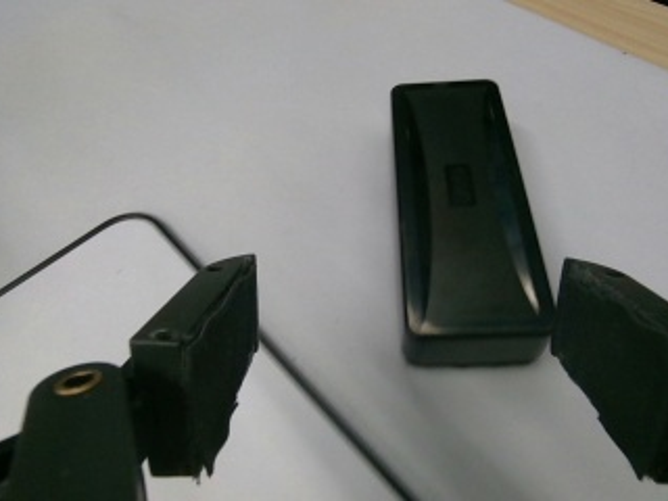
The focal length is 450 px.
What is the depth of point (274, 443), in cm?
14.7
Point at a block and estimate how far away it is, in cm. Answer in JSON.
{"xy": [466, 220], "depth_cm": 15.8}
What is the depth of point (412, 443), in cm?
14.6
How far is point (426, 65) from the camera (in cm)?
24.8
